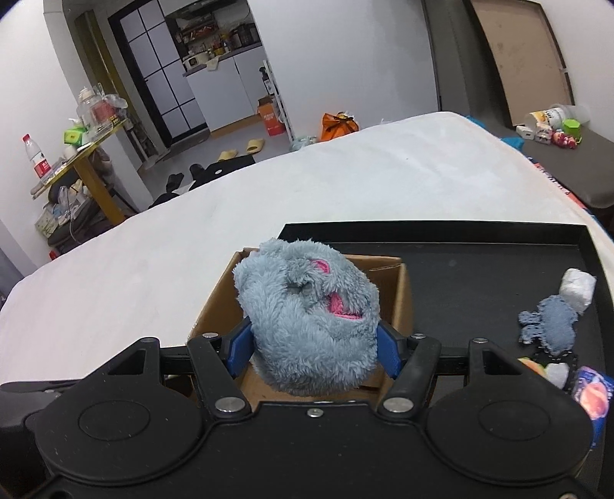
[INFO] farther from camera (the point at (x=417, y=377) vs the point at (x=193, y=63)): The point at (x=193, y=63)
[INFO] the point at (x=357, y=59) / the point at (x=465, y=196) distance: 115.7 cm
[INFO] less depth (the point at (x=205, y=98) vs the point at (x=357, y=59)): The point at (x=357, y=59)
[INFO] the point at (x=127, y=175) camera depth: 138.7 cm
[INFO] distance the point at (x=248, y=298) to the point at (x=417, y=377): 7.5 cm
